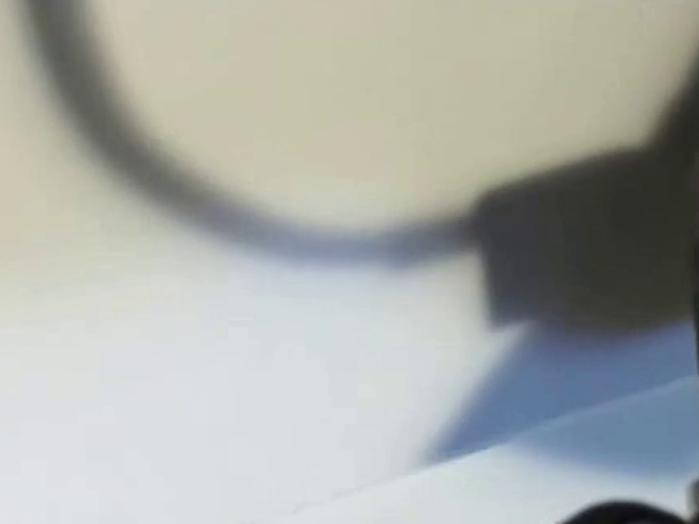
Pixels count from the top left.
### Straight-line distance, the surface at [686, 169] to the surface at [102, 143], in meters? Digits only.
0.132

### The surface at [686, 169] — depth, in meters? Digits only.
0.262

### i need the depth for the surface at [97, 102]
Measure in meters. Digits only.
0.189

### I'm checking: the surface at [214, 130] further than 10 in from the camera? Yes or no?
no

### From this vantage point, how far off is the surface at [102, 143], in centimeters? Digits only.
19.1

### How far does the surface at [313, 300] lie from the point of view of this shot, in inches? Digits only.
8.5

